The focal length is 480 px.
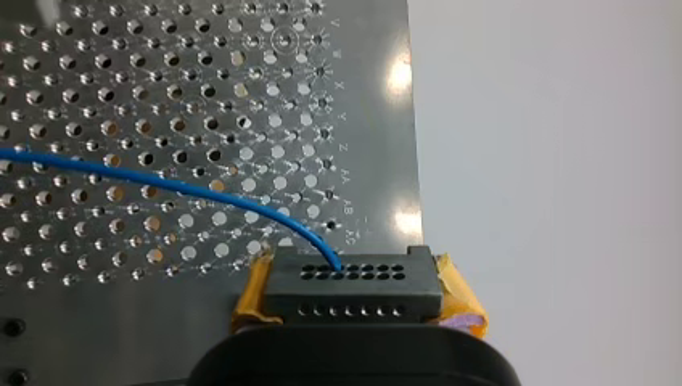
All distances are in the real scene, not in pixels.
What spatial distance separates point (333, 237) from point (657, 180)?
0.258 meters

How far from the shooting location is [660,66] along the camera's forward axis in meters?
0.369

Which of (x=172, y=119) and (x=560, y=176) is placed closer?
(x=172, y=119)

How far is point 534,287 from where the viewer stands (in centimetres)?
36.1

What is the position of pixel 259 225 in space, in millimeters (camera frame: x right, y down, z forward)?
(-53, 12, 309)

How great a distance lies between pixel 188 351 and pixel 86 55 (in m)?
0.191

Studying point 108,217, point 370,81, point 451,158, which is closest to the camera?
point 108,217

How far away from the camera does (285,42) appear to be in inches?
12.28

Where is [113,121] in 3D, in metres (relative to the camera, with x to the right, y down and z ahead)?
(-0.139, -0.052, 0.295)

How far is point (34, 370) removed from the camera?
0.953ft

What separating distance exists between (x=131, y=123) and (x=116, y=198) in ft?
0.154

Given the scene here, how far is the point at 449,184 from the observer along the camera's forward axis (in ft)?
1.131

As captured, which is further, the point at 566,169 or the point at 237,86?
the point at 566,169

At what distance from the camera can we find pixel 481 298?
1.157ft

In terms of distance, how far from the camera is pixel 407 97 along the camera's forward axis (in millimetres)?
322

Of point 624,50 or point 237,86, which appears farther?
point 624,50

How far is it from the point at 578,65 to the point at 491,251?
15.1 centimetres

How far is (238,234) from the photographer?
0.307 meters

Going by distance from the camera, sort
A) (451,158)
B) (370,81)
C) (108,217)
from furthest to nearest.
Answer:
(451,158)
(370,81)
(108,217)

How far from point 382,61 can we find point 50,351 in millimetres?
273

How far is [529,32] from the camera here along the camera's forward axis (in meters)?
0.349

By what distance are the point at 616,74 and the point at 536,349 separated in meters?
0.214

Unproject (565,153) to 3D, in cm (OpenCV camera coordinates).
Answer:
(16.4, -3.9, 36.0)
